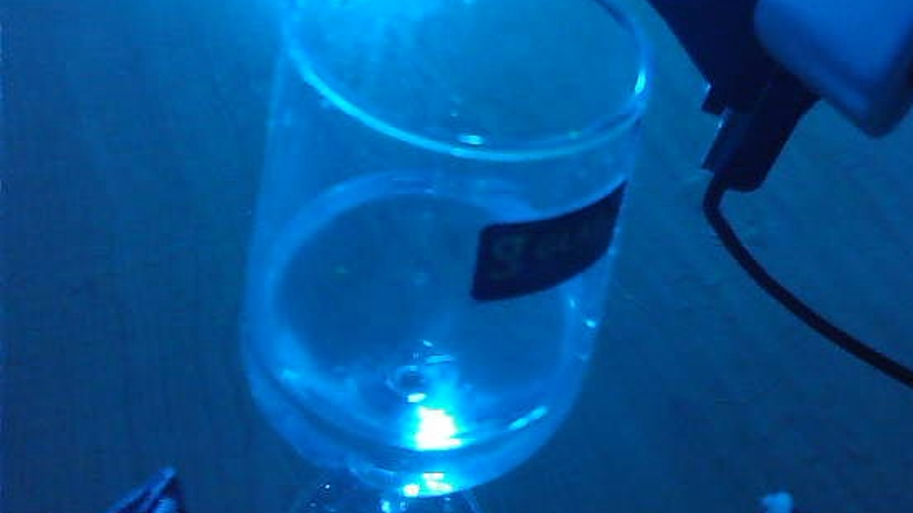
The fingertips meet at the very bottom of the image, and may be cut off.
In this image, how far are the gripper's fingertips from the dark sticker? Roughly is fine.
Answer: 35 mm
